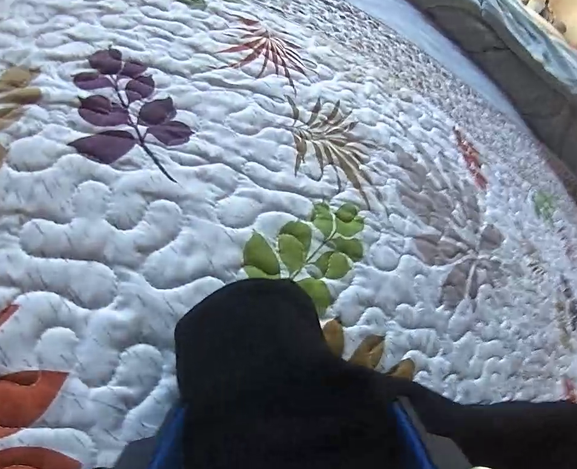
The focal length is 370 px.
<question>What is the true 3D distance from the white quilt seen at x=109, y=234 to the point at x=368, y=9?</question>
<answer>Approximately 0.528 m</answer>
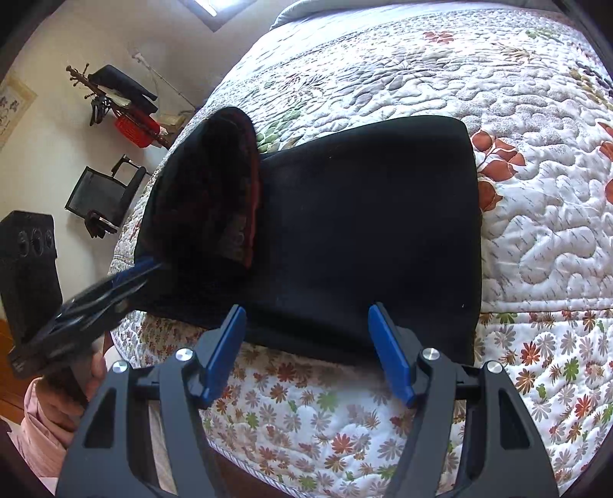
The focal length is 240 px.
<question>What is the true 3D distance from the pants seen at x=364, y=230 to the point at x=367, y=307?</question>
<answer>Approximately 0.045 m</answer>
